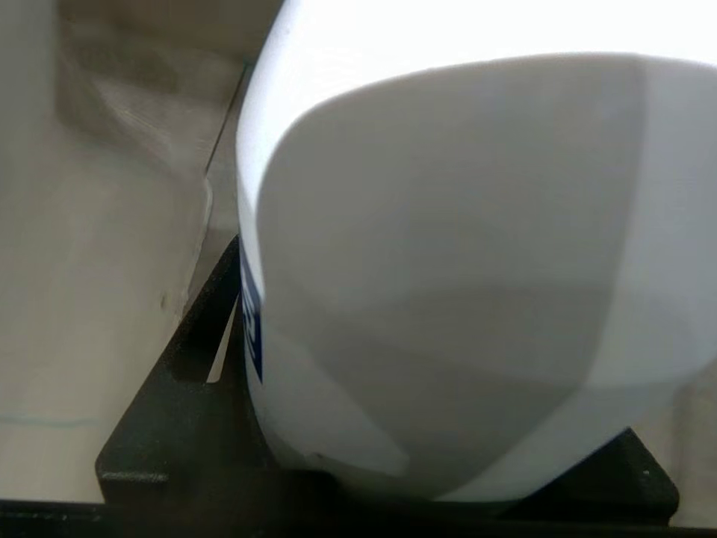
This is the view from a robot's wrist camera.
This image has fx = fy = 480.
camera to the spot at [226, 107] distance pls
I need it in millimeters. A rough figure will do. 498 millimetres
camera to the spot at [74, 434] distance pls
I need it in millimeters. A rough figure will do. 343 millimetres
camera to the spot at [151, 308] distance pls
I need it in millimeters. A rough figure will do. 405 millimetres
camera to the spot at [45, 468] distance pls
I need it in millimeters. A rough figure will do. 332 millimetres
camera to the spot at [692, 459] distance pls
I need it in millimeters. A rough figure will do. 402 millimetres
camera to the spot at [33, 337] distance pls
I need it in millimeters. A rough figure will do. 362 millimetres
